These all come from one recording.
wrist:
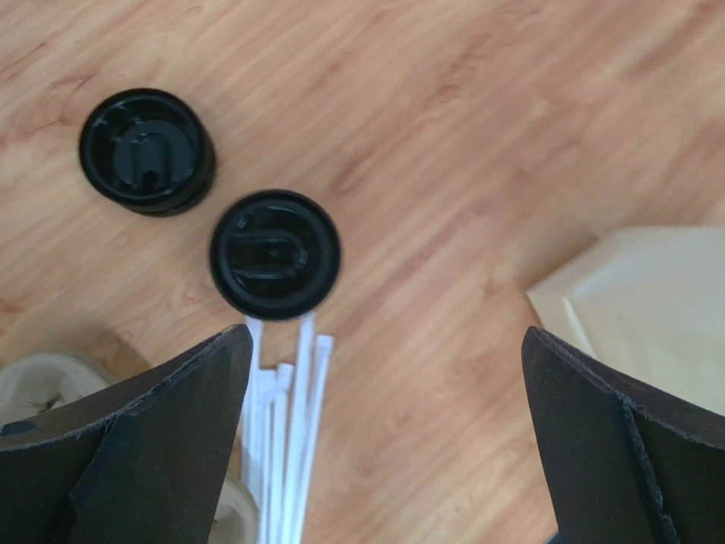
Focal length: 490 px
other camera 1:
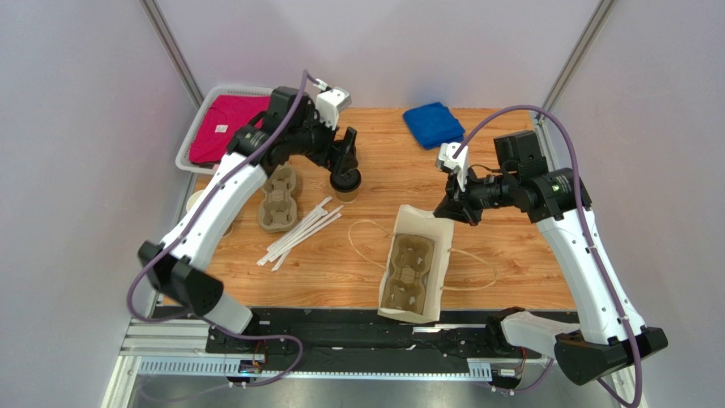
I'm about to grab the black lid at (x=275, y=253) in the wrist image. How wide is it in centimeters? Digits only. 8.4
